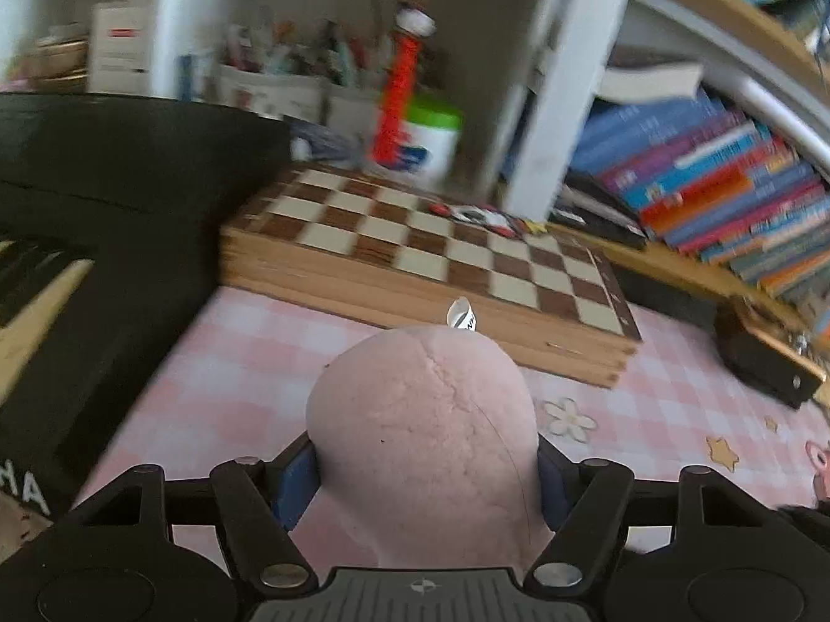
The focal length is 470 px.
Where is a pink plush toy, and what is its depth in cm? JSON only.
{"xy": [421, 425], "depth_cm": 11.5}
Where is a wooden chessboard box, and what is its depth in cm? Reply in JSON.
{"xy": [348, 245], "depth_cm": 29.3}
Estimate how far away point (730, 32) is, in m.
0.341
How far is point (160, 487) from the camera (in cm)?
7.9
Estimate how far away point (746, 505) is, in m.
0.072
